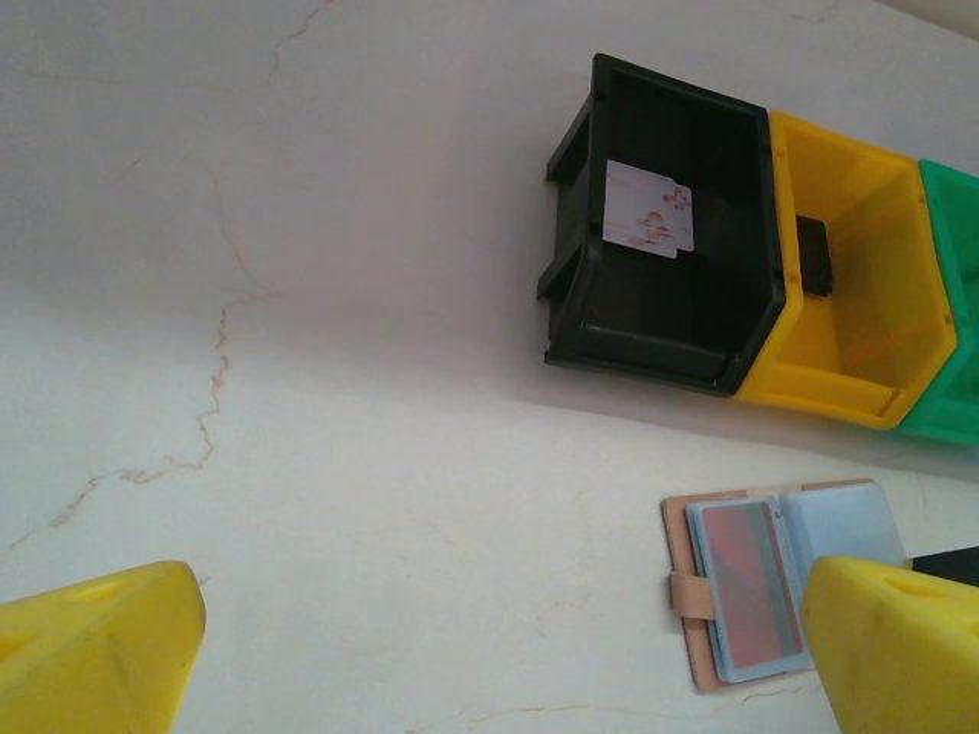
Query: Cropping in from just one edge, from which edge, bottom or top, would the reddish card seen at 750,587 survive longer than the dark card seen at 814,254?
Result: Top.
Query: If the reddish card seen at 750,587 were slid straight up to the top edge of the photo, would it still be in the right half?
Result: Yes.
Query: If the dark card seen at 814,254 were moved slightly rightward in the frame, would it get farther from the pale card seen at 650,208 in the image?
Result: Yes.
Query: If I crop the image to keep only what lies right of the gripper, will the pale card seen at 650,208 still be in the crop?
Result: Yes.
